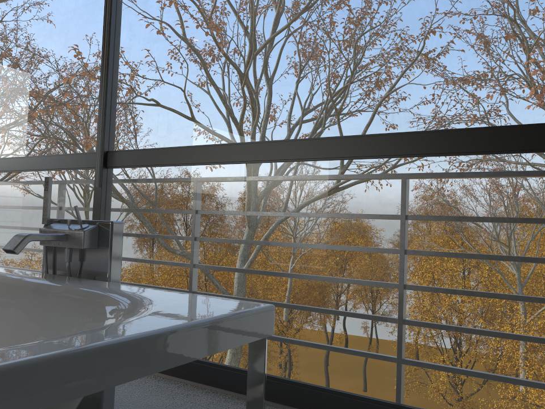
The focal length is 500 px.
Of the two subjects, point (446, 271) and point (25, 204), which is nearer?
point (25, 204)

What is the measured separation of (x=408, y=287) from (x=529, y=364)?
28242 millimetres

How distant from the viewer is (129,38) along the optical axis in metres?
4.40

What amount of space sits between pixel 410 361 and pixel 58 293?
148 inches

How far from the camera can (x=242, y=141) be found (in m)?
13.1

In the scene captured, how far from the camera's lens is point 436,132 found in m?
1.76

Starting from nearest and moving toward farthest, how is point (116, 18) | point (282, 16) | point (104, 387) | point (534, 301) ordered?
point (104, 387)
point (282, 16)
point (534, 301)
point (116, 18)

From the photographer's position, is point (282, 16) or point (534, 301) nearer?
point (282, 16)

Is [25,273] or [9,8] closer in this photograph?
[25,273]

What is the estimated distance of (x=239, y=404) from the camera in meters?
2.01

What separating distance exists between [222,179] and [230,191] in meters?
1.63

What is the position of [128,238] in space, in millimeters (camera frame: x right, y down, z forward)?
(-1160, 275, 4035)

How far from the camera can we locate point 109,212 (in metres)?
5.58

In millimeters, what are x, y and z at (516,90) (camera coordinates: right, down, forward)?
(1644, -765, 3360)

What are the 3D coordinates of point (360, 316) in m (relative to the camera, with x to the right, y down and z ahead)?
(0.80, 1.02, 4.55)

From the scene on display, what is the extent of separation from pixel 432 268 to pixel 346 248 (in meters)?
49.2

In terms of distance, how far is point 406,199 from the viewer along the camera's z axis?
5.09 meters

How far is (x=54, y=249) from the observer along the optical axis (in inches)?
78.1

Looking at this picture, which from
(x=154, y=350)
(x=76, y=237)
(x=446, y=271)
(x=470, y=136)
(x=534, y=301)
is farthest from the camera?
(x=446, y=271)

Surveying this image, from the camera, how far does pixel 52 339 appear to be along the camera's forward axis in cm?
90

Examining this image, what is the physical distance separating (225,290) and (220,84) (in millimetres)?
10745

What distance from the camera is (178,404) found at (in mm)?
1988

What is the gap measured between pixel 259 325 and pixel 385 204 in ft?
7.21
